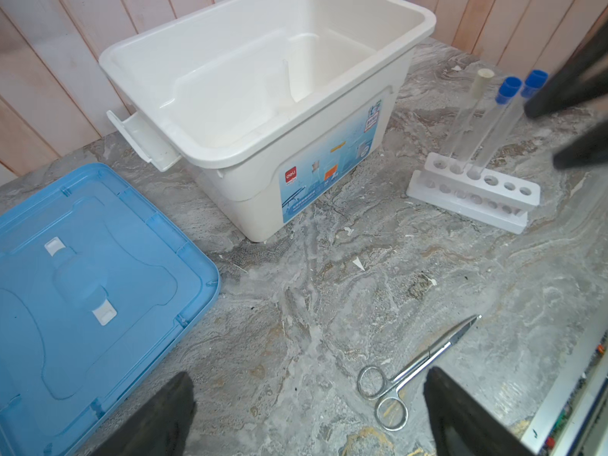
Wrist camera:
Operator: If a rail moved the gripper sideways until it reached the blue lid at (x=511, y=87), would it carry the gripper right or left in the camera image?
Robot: Right.
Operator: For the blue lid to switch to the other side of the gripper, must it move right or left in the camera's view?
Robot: Left.
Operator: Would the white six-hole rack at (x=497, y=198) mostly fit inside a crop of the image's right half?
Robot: Yes.
